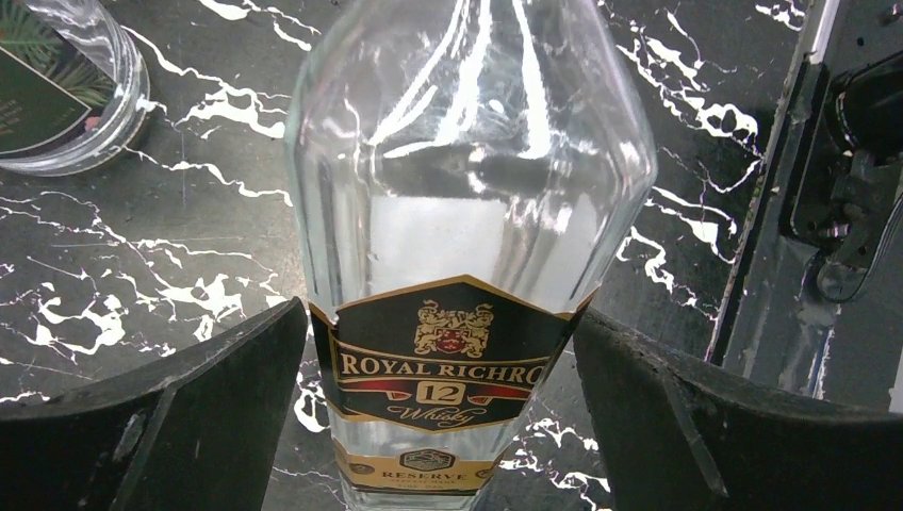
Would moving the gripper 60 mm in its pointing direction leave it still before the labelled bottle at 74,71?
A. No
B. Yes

B. Yes

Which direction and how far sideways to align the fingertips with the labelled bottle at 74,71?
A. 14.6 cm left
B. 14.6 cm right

A. 14.6 cm left

